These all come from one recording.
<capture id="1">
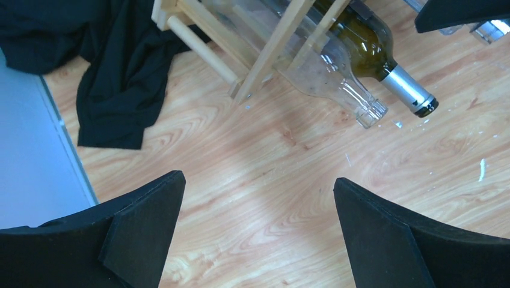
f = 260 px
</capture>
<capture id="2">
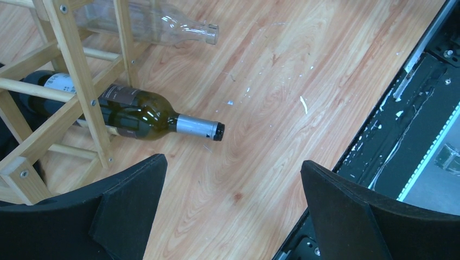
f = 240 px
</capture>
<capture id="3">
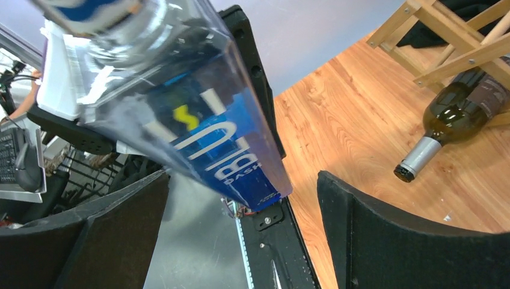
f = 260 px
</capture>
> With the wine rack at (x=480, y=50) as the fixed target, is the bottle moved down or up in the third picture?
Up.
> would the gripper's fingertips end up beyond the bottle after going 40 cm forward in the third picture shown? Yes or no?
Yes.
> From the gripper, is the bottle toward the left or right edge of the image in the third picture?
Right.
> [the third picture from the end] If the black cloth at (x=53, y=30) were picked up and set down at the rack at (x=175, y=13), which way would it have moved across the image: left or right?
Right.
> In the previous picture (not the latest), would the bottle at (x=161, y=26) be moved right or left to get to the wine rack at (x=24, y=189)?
Left.
